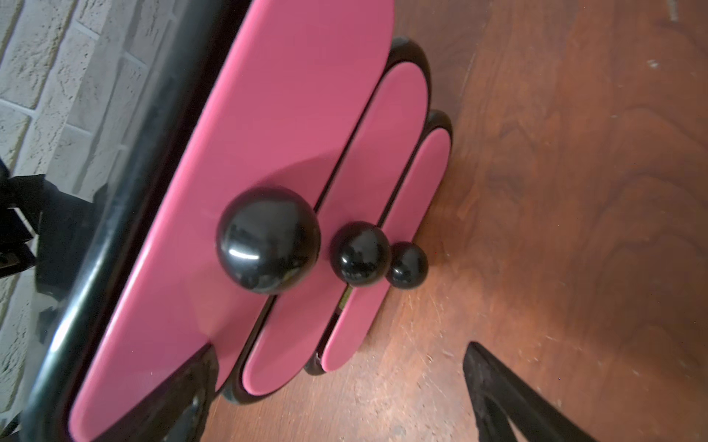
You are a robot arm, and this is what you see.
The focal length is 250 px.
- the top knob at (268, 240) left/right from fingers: 2.1 centimetres left
